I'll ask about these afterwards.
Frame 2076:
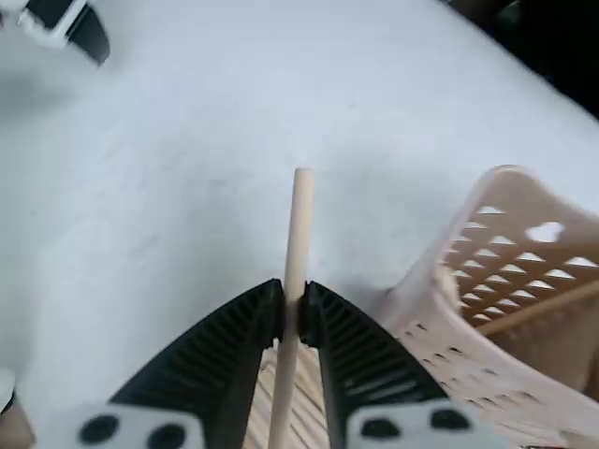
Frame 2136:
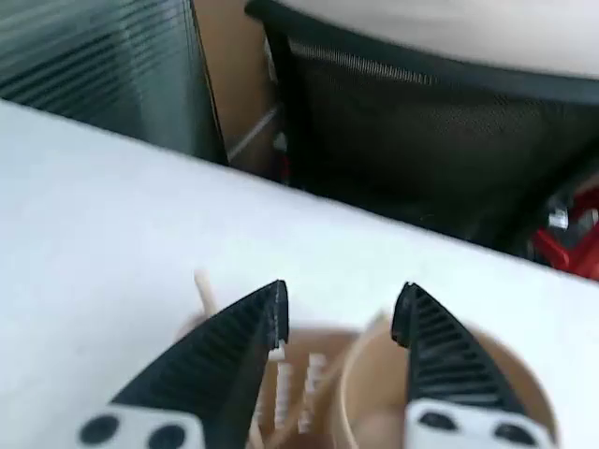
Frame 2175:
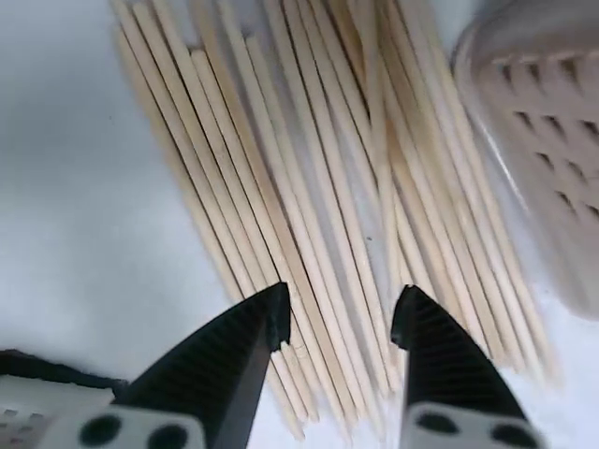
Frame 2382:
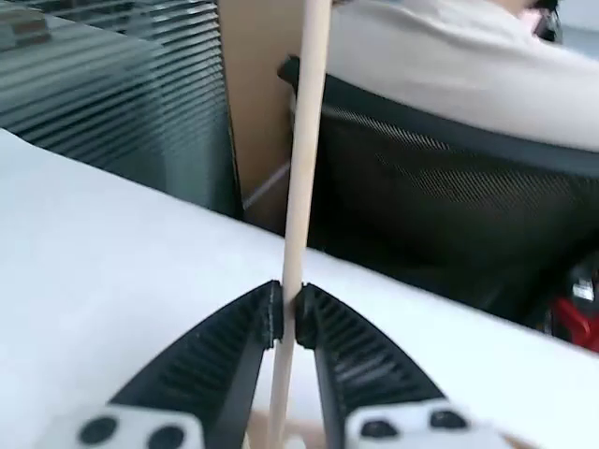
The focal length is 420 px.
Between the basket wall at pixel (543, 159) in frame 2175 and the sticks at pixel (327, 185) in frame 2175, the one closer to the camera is the basket wall.
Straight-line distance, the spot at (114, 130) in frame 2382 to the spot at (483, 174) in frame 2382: 766 millimetres.
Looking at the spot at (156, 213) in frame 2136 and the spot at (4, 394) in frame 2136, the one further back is the spot at (156, 213) in frame 2136.
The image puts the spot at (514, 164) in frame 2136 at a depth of 577 millimetres.
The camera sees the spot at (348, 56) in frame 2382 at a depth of 527 millimetres.
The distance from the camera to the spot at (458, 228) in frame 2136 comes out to 724 millimetres.
